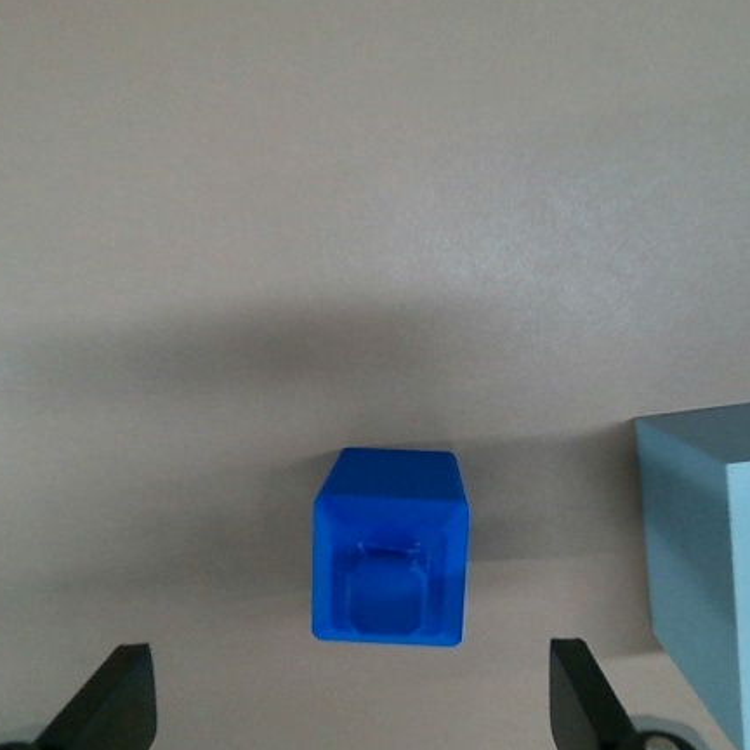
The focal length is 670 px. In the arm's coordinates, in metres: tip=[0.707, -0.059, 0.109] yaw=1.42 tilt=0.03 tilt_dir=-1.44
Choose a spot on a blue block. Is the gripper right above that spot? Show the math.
Blue block: at (389, 552)
Where the gripper would land: (370, 578)
Offset right in the picture ≈ 0.006 m
Offset up in the picture ≈ 0.007 m
Picture right, in the arm's axes = (cos(yaw), sin(yaw)) = (cos(1.42), sin(1.42)) = (0.150, 0.989)
Picture up, in the arm's axes = (-sin(yaw), cos(yaw)) = (-0.989, 0.150)
Move = offset right * picture right + offset up * picture up = 0.006 * (0.150, 0.989) + 0.007 * (-0.989, 0.150) = (-0.006, 0.007) m
Goal = tip + move = (0.707, -0.059) + (-0.006, 0.007) = (0.701, -0.052) m
Length of the move = sqrt((-0.006)^2 + 0.007^2) = 0.009 m
Lined up (within 0.02 m)? 0.009 < 0.02, so yes
